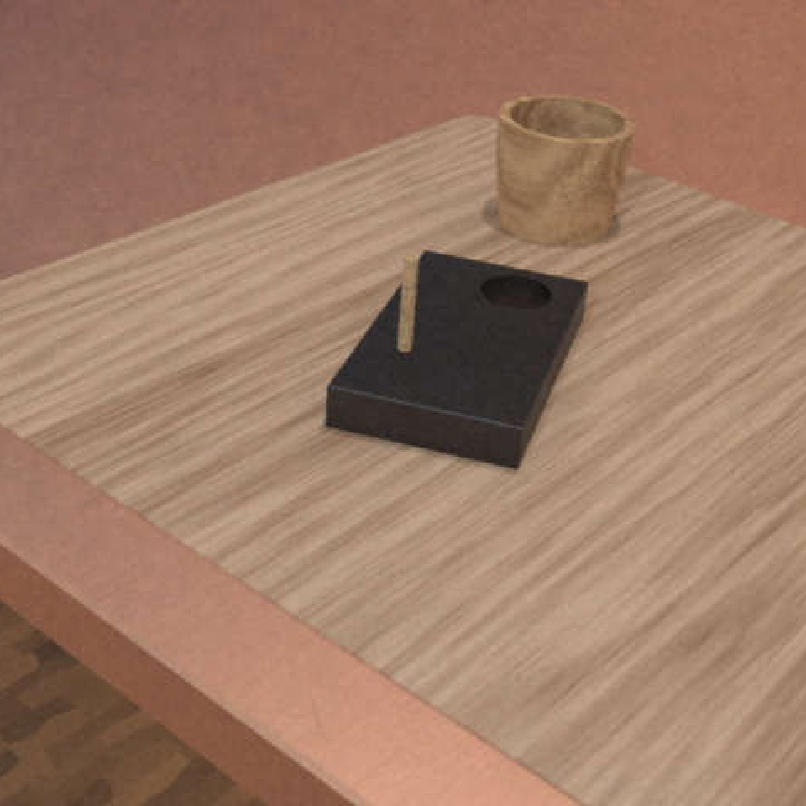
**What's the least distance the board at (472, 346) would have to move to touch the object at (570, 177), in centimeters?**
6.2 cm

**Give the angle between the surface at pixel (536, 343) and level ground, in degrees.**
0 deg

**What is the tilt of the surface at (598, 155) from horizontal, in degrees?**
89 deg

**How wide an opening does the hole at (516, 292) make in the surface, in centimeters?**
2.9 cm

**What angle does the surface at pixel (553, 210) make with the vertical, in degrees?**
8 deg

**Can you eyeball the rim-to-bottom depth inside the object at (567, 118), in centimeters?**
4.9 cm

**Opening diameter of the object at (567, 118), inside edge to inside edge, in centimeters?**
5.4 cm

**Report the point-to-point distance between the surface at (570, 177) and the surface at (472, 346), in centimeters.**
13.7 cm

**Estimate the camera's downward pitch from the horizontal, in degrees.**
32 deg

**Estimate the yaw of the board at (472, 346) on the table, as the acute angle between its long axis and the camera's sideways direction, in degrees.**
73 deg

